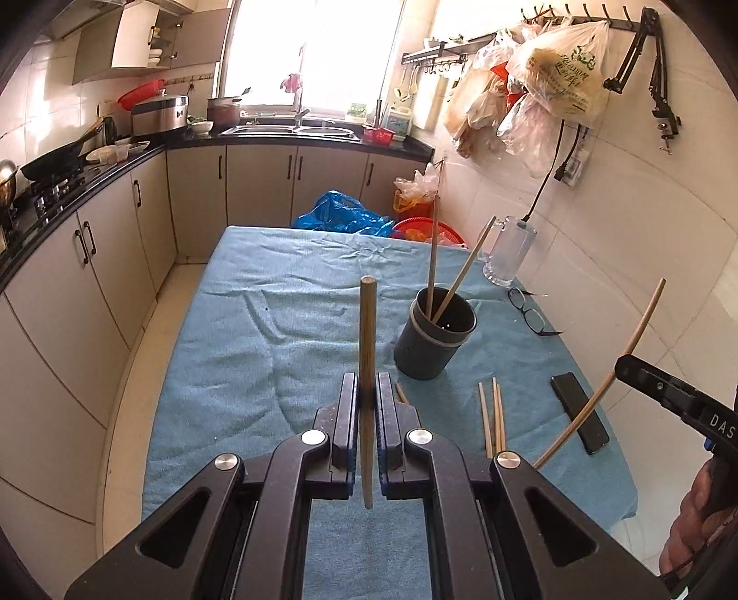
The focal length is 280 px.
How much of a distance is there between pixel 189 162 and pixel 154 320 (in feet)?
2.713

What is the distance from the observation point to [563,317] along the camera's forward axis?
62.8 centimetres

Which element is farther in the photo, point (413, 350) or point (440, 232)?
point (440, 232)

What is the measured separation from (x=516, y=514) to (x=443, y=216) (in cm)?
134.5

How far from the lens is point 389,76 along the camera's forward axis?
1.401 m

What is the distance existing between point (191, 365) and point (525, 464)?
0.354 meters

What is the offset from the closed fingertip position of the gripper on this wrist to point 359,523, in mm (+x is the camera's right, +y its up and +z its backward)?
(-7, -172, -84)

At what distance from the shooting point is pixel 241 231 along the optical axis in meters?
0.547

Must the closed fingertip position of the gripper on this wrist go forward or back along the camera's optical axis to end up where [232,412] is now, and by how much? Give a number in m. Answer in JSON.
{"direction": "forward", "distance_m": 0.141}

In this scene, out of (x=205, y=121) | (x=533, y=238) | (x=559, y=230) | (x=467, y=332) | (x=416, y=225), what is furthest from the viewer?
(x=205, y=121)

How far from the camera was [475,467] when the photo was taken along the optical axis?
69mm

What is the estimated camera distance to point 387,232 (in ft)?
2.723

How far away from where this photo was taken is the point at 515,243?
54.9 cm

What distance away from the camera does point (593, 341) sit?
0.529 meters

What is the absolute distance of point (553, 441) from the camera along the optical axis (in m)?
0.316

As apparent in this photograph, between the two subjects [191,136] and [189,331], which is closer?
[189,331]

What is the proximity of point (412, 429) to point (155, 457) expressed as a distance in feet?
0.936

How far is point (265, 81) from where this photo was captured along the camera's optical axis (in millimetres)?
1342

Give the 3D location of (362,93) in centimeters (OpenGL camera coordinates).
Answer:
(-2.9, 145.9, -152.5)

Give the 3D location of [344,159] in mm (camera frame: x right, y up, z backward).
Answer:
(-113, 750, -1300)

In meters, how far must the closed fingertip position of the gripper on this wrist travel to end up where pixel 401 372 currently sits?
0.249

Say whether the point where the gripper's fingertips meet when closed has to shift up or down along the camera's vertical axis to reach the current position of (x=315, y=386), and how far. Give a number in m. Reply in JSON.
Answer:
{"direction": "down", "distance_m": 0.058}

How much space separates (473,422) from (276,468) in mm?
328

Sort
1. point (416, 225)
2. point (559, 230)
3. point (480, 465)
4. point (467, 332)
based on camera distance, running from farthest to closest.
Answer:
1. point (416, 225)
2. point (559, 230)
3. point (467, 332)
4. point (480, 465)

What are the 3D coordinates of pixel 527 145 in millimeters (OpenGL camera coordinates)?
(458, 464, -617)

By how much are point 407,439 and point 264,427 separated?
24.4cm
